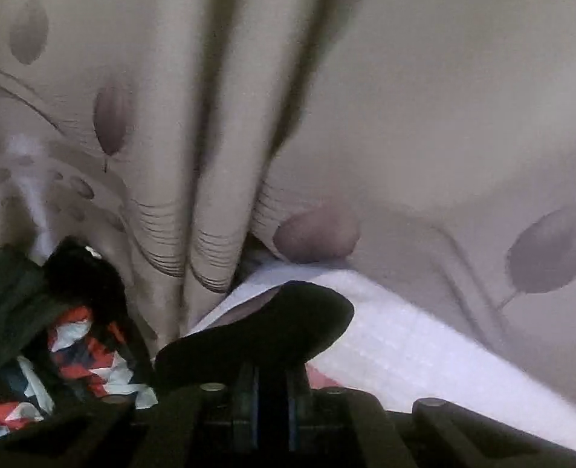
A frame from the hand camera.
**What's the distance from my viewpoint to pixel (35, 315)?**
44.4 centimetres

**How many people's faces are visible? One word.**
Zero

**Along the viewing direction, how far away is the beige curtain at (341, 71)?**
24.8 centimetres

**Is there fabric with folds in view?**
Yes, there is.

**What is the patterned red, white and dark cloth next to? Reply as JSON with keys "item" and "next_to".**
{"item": "patterned red, white and dark cloth", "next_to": "black cloth"}

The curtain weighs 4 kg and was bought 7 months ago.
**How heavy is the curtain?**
The curtain weighs 4 kg.

